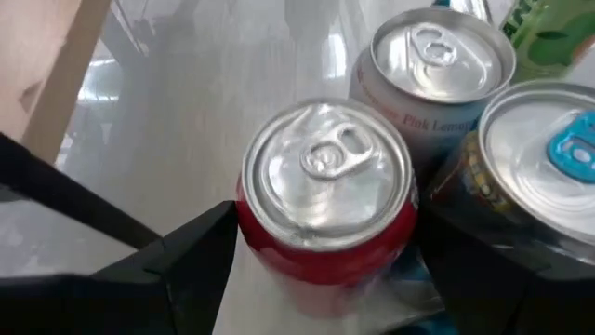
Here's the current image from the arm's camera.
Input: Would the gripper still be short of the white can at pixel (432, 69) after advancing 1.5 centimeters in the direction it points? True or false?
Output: true
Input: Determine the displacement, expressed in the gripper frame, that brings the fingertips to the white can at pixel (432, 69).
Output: 4.3 centimeters to the right, then 5.0 centimeters up, then 3.0 centimeters forward
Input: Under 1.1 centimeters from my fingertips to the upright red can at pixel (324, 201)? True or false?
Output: false
